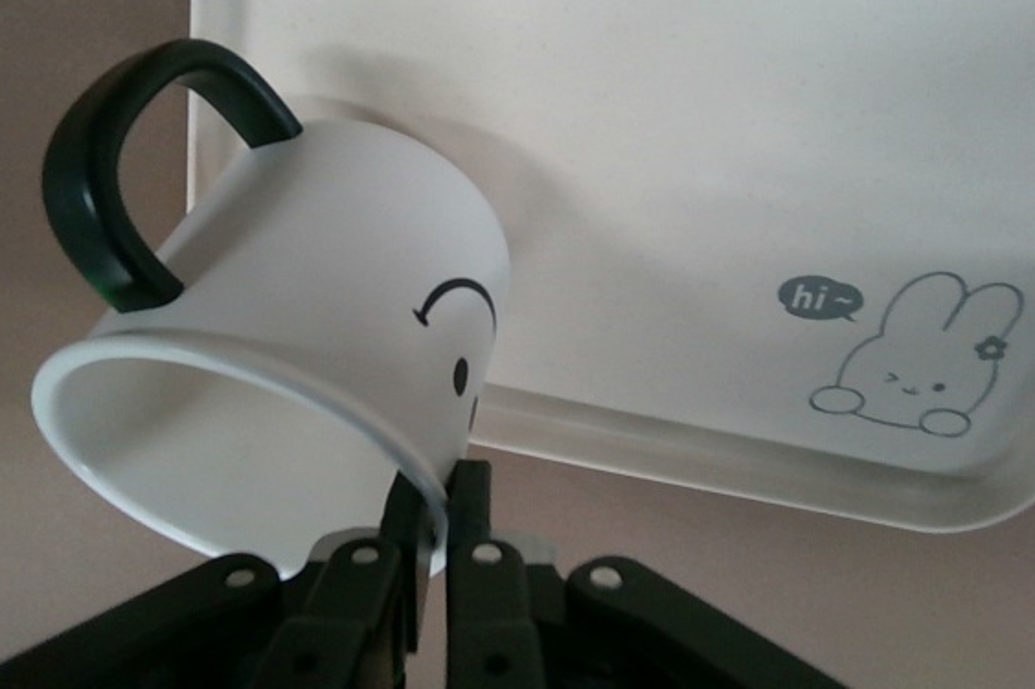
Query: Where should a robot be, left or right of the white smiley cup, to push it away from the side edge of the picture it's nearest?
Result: Left
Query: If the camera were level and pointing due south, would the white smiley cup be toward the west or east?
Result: East
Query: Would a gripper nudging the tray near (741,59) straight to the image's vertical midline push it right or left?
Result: Left
